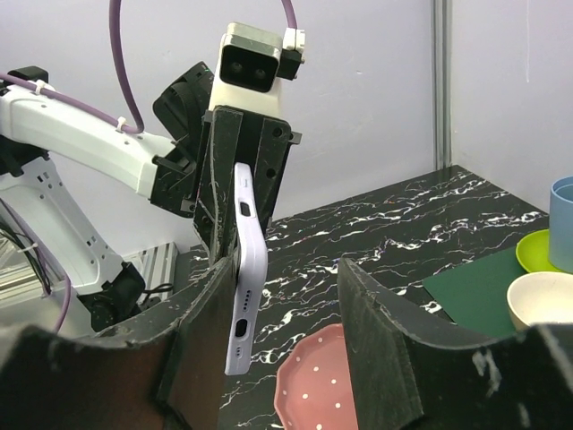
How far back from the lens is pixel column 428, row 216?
The depth of pixel column 428, row 216 is 0.733 m.
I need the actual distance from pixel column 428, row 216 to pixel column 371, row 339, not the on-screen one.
The segment joining pixel column 428, row 216 and pixel column 371, row 339 has a length of 0.700 m.
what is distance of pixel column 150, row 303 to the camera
The depth at pixel column 150, row 303 is 0.680 m.
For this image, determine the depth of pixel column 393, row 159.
Pixel column 393, row 159 sits 0.896 m from the camera.
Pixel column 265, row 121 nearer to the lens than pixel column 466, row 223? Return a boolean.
true
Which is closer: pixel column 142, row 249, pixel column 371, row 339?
Comparing how far pixel column 142, row 249 and pixel column 371, row 339 are from the camera, the nearer is pixel column 371, row 339.
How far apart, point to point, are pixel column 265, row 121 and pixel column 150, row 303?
The segment joining pixel column 265, row 121 and pixel column 150, row 303 has a length of 0.541 m.
